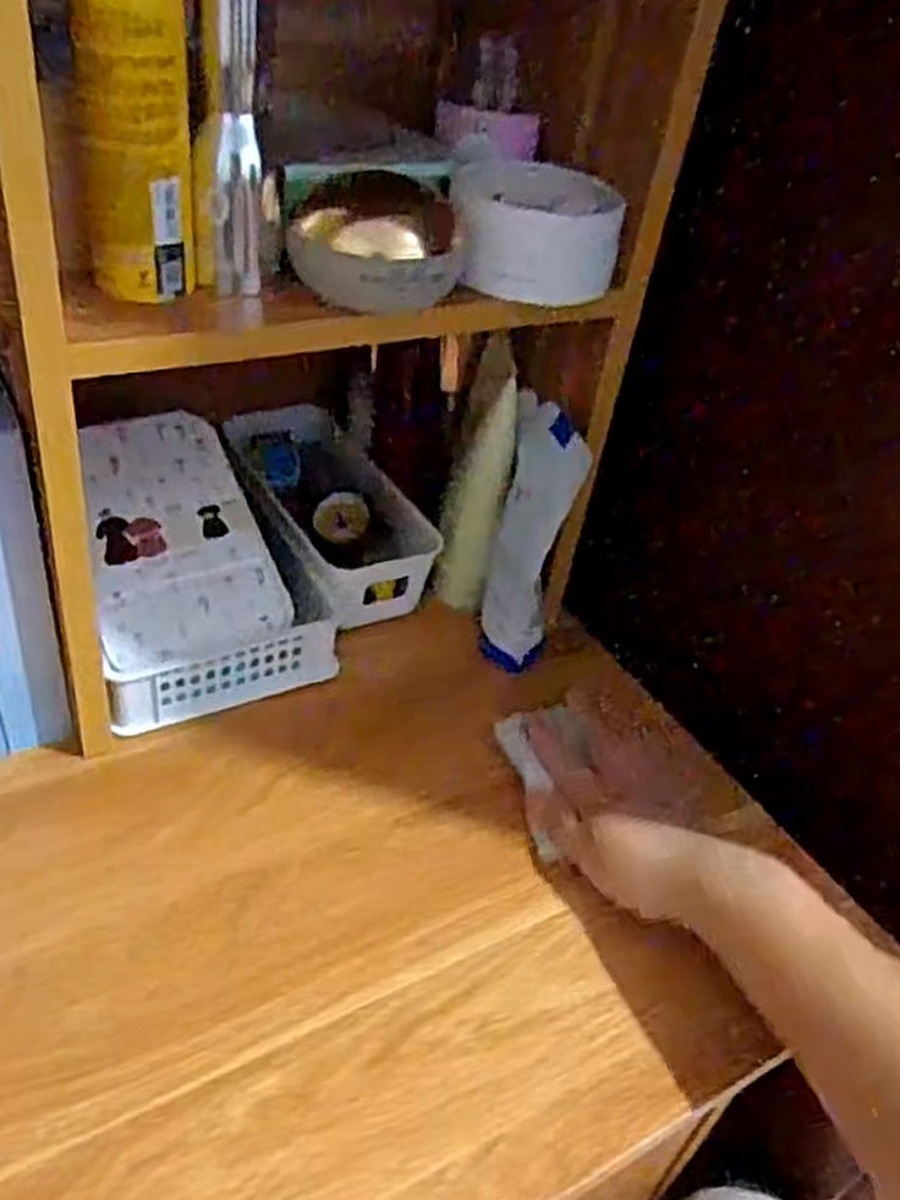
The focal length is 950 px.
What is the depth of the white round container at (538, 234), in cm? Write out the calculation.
Opposite edges: (453, 204), (626, 205)
Physical size ≈ 9.3 cm
Size in the image = √((626 - 453)² + (205 - 204)²) = 173 px
Distance from the camera = focal length × physical size / size in the image = 950 × 9.3 / 173 = 51.1 cm
